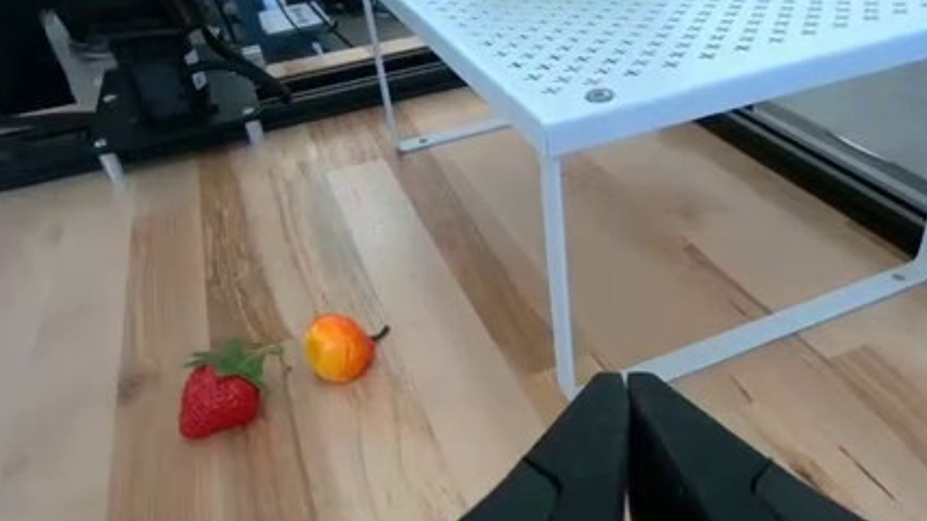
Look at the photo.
### In the image from the wrist camera, what shift lines the gripper up on the strawberry at (220, 398)? Report lengths in centimeters. Format: JSON Count right and up as positive.
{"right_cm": -15.8, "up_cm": -9.9}

### What distance separates the strawberry at (220, 398) from the camera? Report lengths in centimeters. Format: JSON
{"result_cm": 30.2}

### Sideways, where's the small orange fruit at (335, 348) compared to the fingertips? Report lengths in centimeters. Format: JSON Count right as positive.
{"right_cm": -11.6}

### How far does the hand have to reach forward to get level with the small orange fruit at (335, 348)? Report lengths in centimeters. Format: JSON
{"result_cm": 19.7}

